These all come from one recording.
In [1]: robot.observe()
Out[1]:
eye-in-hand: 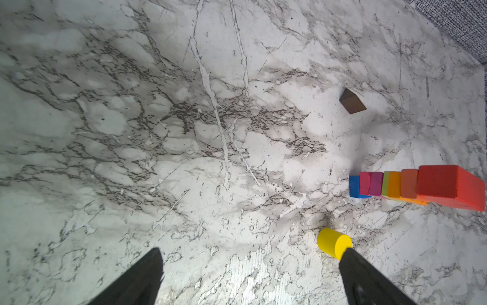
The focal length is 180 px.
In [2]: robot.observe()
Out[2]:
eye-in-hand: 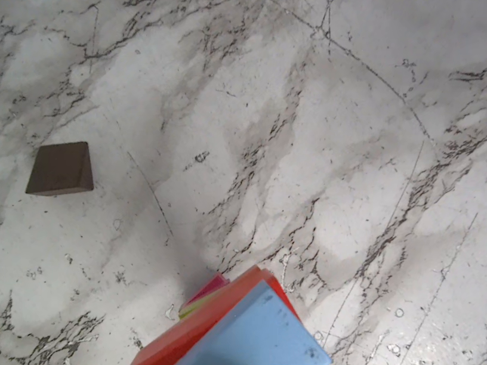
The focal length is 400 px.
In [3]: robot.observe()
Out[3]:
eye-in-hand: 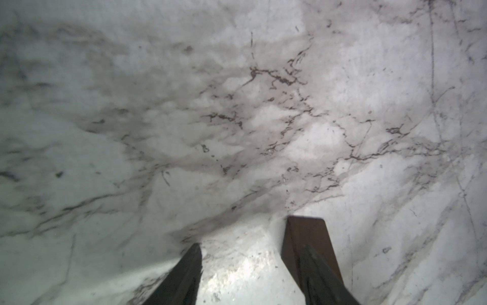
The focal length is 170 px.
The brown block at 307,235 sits 108 millimeters from the camera.
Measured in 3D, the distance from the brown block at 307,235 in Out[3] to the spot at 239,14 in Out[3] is 127 millimeters.
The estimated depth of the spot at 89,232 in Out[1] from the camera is 160 millimeters.
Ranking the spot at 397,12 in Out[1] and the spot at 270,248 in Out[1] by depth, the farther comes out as the spot at 397,12 in Out[1].
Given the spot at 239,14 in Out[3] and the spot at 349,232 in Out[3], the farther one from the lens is the spot at 349,232 in Out[3].
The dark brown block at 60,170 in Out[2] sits 224 millimeters from the camera.
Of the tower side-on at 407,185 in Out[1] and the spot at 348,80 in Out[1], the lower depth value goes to the tower side-on at 407,185 in Out[1].
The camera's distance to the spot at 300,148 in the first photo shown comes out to 243 millimeters.
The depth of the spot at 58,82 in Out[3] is 75 millimeters.
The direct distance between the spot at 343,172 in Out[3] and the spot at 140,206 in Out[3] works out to 129 millimeters.
